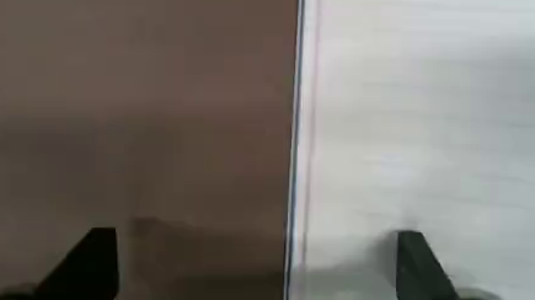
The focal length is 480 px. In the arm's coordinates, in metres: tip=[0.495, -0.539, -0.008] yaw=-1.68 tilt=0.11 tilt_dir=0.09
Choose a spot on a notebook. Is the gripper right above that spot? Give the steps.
Notebook: pixel (486, 69)
Going straight down, the gripper lands at: (259, 236)
Error right in the picture ≈ 0.068 m
Error up in the picture ≈ 0.055 m
Picture right, in the arm's axes = (cos(yaw), sin(yaw)) = (cos(-1.68), sin(-1.68)) = (-0.109, -0.994)
Picture up, in the arm's axes = (-sin(yaw), cos(yaw)) = (0.994, -0.109)
Move = error right × picture right + error up × picture up = 0.068 × (-0.109, -0.994) + 0.055 × (0.994, -0.109) = (0.047, -0.074) m
Goal = tip + move = (0.495, -0.539) + (0.047, -0.074) = (0.542, -0.613) m
Distance to move = √(0.047² + (-0.074)²) = 0.088 m
Lined up (within 0.02 m)? 0.088 ≥ 0.02, so no
